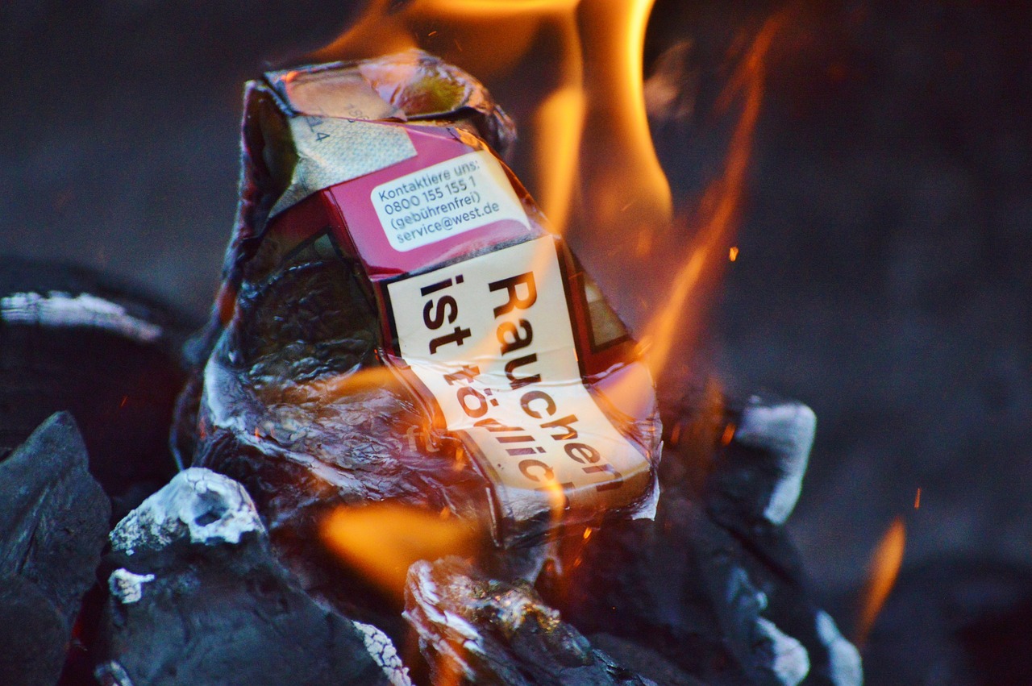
Find the depth of the pink cigarette pack panel. [millimeters] Reply in plain English.
186 millimetres or so.

Determine whether the spot at pixel (x=754, y=209) is located at a distance greater than 170 millimetres from the camera. Yes or no?
Yes

Depth to the spot at pixel (x=604, y=333), please. [millimeters] Reply in plain English.
About 192 millimetres.

How far do you reckon the white warning label at pixel (x=514, y=376) is from the pink cigarette pack panel at pixel (x=431, y=205) (millimeters)? Reply in plain English.
About 29 millimetres, straight-line.

the depth at the white warning label at pixel (x=514, y=376) (millimeters)? Reply in plain English.
The white warning label at pixel (x=514, y=376) sits about 188 millimetres away.

Estimate depth: the spot at pixel (x=485, y=249). [millimeters] Reply in plain English.
The depth is 186 millimetres.

Can you tell how far the spot at pixel (x=380, y=472) is from the camera (millimeters)? Reply in plain English.
The spot at pixel (x=380, y=472) sits about 183 millimetres away.

